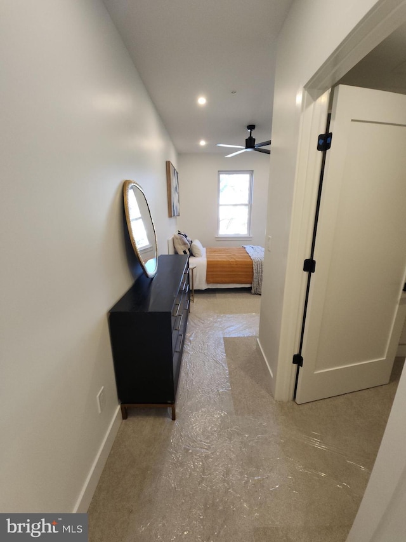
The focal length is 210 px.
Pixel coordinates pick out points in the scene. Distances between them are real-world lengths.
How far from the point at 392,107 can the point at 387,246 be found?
79 cm

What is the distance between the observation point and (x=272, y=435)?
139 centimetres

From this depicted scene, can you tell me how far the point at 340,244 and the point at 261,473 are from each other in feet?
4.61

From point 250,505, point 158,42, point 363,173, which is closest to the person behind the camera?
point 250,505

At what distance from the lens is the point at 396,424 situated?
62 centimetres

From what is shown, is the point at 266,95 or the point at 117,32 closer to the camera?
the point at 117,32

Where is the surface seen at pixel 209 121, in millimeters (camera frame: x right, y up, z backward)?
(85, 2104, -3006)

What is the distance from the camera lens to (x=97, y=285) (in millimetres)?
1168

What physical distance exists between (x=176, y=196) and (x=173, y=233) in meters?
0.72

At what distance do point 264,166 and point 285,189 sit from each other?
414cm

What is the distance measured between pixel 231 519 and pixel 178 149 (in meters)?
5.23

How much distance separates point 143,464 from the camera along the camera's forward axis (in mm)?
1235

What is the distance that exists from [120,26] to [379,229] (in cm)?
212

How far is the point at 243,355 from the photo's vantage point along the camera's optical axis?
7.14ft

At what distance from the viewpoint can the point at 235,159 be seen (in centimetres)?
495

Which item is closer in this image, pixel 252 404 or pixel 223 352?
pixel 252 404

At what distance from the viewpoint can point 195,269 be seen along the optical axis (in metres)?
3.56

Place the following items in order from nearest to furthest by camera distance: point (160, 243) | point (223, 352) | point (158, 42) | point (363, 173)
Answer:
1. point (363, 173)
2. point (158, 42)
3. point (223, 352)
4. point (160, 243)

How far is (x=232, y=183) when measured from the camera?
17.0ft

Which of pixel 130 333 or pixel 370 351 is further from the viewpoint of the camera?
pixel 370 351

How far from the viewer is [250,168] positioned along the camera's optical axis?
502cm

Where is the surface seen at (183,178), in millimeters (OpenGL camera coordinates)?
(-457, 2187, -5051)

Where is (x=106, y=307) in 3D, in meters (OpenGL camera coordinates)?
(-0.58, -0.22, -1.27)
